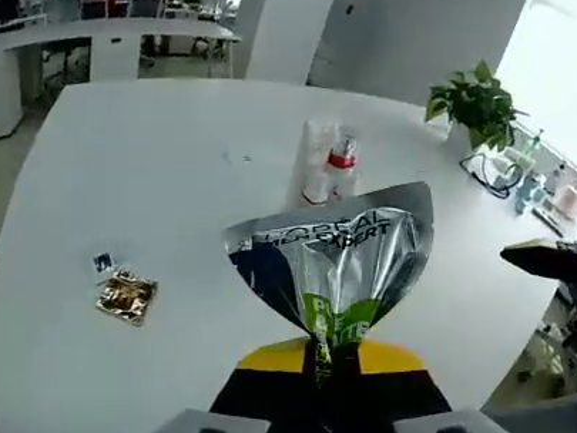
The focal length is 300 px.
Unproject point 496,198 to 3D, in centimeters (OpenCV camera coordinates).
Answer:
(66.4, -5.1, 80.0)

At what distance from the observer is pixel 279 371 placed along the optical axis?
82 mm

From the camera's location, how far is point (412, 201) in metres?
0.13

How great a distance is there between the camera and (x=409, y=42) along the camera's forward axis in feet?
7.93

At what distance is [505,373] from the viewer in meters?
0.31

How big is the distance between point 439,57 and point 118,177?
9.077 feet

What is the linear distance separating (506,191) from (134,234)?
3.627ft

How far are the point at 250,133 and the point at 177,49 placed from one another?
4.45 metres

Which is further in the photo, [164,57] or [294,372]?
[164,57]

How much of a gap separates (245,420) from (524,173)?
4.139 feet

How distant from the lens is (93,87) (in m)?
0.75

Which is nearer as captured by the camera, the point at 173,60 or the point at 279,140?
the point at 279,140

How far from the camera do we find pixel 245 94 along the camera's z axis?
3.026 feet

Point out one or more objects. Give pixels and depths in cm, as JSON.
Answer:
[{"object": "white counter", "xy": [183, 198], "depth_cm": 46.7}]

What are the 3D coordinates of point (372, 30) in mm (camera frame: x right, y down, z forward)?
(863, -2022, 2727)

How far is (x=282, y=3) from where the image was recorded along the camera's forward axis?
7.213 feet

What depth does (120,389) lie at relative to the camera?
0.23 m

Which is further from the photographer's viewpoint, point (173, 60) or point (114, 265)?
point (173, 60)
